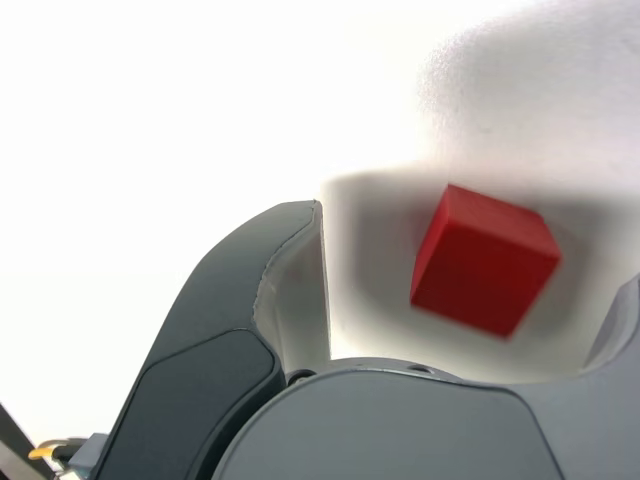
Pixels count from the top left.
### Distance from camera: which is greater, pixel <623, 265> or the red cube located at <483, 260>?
pixel <623, 265>

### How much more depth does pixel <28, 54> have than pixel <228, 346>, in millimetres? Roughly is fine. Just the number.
115

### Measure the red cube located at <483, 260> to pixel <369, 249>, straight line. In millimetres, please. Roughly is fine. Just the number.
63

